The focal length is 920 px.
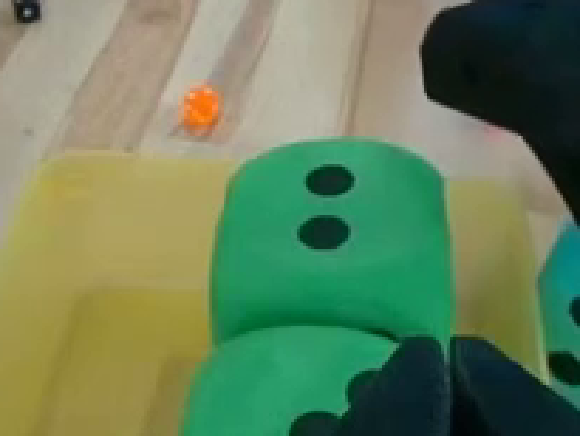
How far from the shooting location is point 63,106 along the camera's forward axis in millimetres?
483

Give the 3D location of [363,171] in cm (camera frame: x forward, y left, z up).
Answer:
(30.8, -2.5, 1.5)

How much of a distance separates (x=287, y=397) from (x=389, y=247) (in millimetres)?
59

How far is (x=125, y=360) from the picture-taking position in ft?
1.217

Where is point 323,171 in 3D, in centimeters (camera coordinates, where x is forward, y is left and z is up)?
(30.8, -1.2, 1.5)

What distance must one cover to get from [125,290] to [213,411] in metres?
0.149

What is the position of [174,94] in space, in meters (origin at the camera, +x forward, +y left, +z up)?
(0.493, 0.060, 0.064)

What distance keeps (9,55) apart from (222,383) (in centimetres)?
31.0

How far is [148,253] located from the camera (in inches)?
16.28

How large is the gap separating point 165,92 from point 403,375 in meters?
0.417

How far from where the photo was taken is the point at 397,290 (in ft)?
0.921

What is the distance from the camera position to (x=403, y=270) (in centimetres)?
28.4

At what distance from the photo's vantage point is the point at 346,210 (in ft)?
0.974

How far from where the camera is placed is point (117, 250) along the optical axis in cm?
41.4

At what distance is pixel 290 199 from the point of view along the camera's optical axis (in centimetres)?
29.9

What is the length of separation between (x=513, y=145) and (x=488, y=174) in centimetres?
2.5

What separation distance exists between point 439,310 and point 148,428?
13.1 cm

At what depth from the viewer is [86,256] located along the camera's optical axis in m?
0.411
